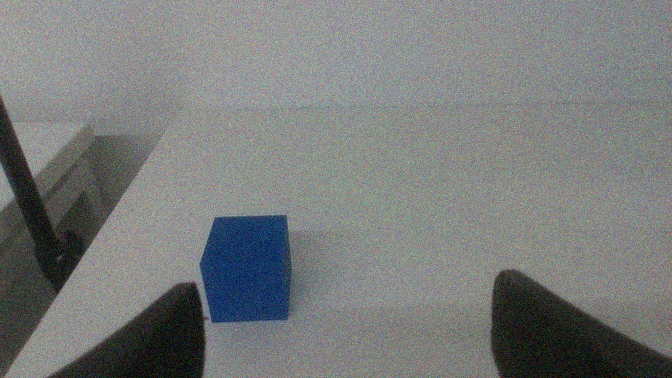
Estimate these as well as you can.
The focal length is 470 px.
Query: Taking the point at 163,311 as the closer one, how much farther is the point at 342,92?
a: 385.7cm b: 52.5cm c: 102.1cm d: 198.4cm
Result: b
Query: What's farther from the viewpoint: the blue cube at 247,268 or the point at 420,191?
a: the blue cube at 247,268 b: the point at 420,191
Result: b
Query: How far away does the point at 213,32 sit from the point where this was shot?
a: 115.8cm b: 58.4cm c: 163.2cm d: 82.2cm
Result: b
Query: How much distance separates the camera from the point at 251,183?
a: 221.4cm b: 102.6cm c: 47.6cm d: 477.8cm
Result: c
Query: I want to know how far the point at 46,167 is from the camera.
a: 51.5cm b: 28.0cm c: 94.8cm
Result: a
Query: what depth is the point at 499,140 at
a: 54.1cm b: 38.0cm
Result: a
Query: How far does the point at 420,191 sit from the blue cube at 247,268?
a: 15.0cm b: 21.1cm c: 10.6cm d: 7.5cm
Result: b
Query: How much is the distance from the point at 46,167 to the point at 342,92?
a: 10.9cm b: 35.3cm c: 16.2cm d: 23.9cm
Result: b
